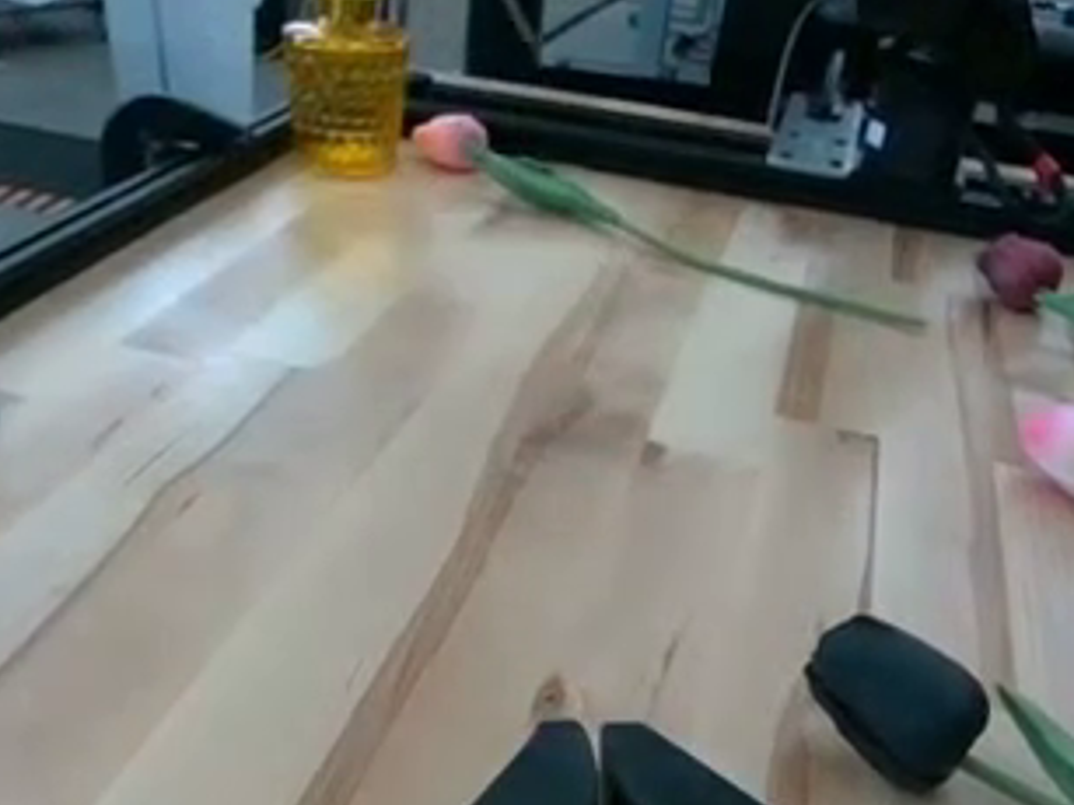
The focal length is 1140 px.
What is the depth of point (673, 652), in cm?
33.2
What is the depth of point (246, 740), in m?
0.290
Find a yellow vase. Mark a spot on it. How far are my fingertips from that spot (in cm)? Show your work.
Where the fingertips would meet: at (601, 768), depth ≈ 11.0 cm
Yellow vase: at (348, 71), depth ≈ 62.9 cm
Ahead = object depth - fingertip depth = 62.9 - 11.0 = 51.9 cm
Right of the fingertips ≈ -9.3 cm
Down from the fingertips ≈ -29.6 cm
Distance = √(ahead² + right² + down²) = √(51.9² + (-9.3)² + (-29.6)²) = 60.5 cm
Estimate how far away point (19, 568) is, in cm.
33.9
